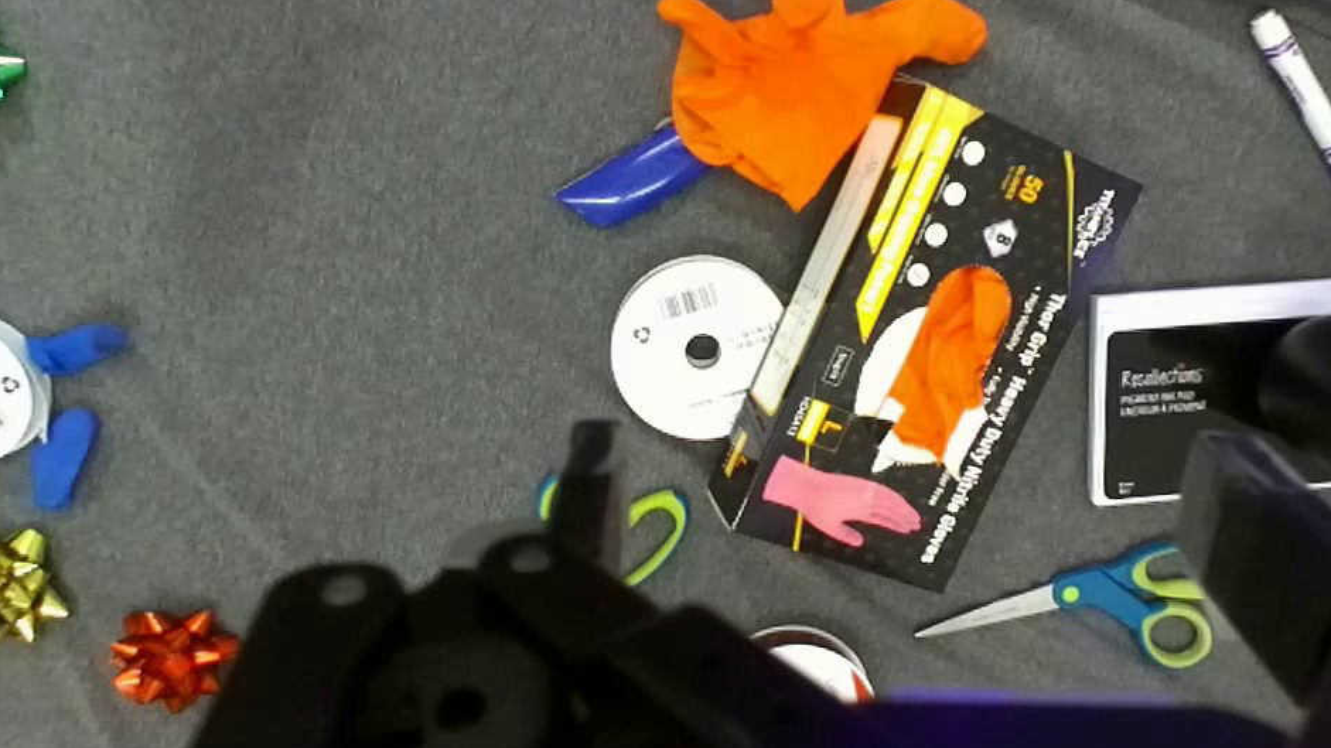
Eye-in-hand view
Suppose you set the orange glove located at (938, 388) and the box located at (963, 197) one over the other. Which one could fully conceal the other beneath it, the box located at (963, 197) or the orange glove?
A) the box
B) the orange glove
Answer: A) the box
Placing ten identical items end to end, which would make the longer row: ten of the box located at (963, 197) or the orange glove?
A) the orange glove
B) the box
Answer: B) the box
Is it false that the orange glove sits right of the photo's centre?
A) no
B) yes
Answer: A) no
